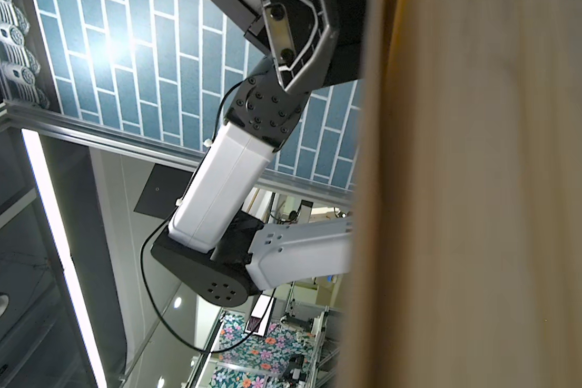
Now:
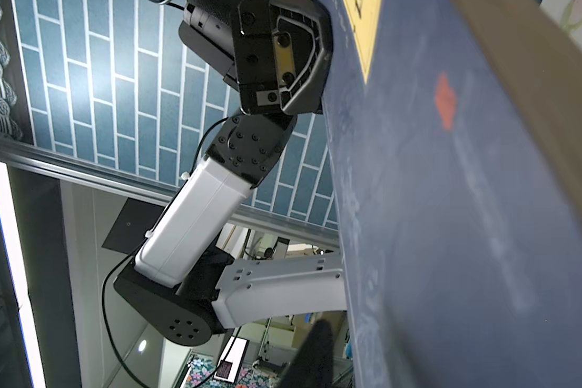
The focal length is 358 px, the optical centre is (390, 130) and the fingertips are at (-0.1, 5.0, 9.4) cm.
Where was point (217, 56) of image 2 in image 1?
[239, 11]
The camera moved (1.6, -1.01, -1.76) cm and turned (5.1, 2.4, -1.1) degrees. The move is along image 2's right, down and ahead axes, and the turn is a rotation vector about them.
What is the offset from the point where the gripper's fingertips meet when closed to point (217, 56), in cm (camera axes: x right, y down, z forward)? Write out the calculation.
Same point in image 1: (239, 11)
Lens distortion: small, but non-square pixels can throw off triangulation
Depth ~ 26.9 cm
Right of the camera ~ -13.1 cm
Down from the camera ~ -5.2 cm
Offset = (right, down, depth) - fingertips = (-13.1, -5.2, 26.9) - (-0.1, 5.0, 9.4) = (-13.0, -10.2, 17.5) cm
Is that point where the fingertips would close? no
